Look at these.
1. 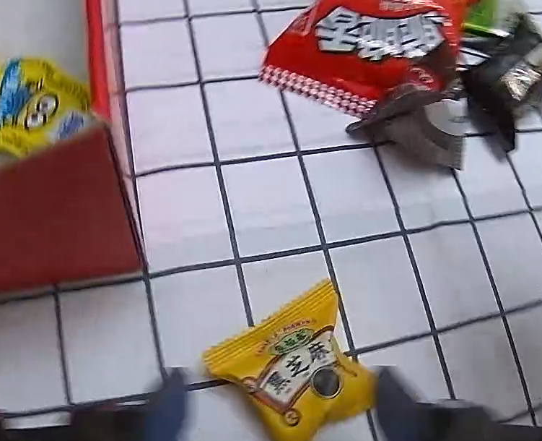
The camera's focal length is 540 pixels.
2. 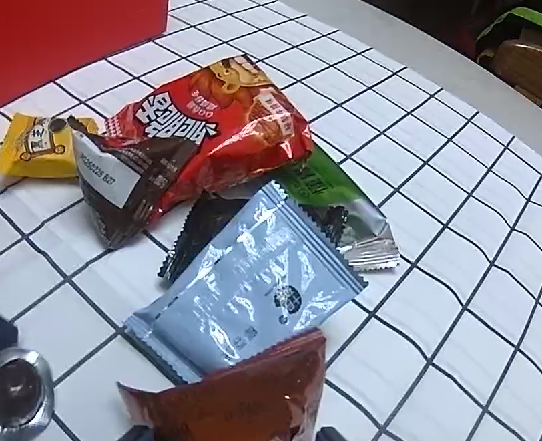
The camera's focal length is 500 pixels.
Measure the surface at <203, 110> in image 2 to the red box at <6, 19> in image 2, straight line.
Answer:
0.145 metres
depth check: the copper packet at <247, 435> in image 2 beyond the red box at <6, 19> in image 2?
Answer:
no
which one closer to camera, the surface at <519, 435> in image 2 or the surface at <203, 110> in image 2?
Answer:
the surface at <519, 435> in image 2
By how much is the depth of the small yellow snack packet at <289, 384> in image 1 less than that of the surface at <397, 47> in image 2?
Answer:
0.273 metres
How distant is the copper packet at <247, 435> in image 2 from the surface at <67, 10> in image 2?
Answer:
0.299 metres
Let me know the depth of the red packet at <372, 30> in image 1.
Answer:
0.249 metres
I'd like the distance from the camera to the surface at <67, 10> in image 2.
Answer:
0.299 metres
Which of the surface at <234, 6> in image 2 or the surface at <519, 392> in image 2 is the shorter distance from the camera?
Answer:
the surface at <519, 392> in image 2
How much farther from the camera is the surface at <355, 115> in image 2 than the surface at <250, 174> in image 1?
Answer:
0.119 metres
